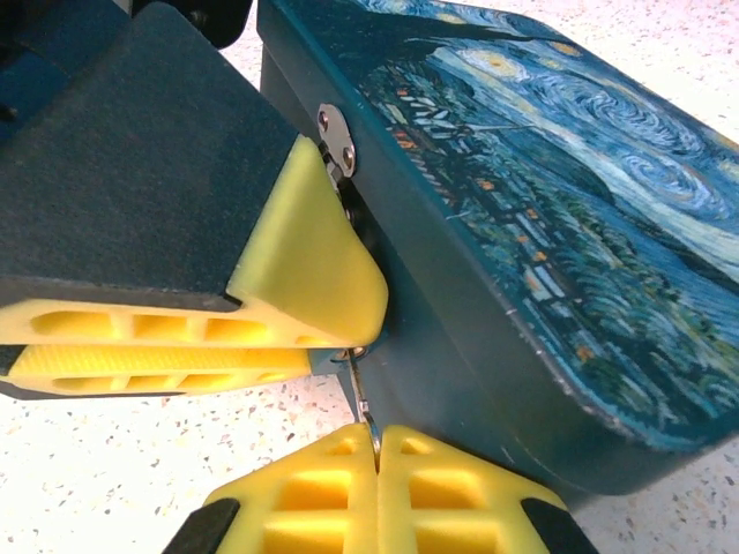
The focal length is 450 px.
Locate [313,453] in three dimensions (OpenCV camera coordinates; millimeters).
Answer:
(-10, 30, 78)

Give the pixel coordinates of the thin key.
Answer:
[357,381]

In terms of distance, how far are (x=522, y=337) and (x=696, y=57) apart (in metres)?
0.329

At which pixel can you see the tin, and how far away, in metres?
(554, 196), 0.089 metres

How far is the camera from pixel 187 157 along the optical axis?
0.222 feet

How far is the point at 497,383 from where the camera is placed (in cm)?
7.2

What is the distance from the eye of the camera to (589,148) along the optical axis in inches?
4.25

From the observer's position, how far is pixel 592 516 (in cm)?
14.6

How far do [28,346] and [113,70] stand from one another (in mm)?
49

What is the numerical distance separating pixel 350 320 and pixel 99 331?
0.042 m

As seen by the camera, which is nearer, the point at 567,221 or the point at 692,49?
the point at 567,221

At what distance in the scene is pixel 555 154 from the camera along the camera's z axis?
0.102m

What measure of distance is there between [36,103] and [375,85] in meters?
0.067

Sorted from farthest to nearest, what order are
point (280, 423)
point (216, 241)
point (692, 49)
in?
point (692, 49)
point (280, 423)
point (216, 241)

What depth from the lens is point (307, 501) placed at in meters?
0.074

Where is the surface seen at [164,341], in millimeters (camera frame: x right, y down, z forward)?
(-34, 10, 74)

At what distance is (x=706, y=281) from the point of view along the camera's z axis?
0.079m

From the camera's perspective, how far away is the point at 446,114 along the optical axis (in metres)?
0.103

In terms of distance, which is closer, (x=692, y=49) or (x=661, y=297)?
(x=661, y=297)
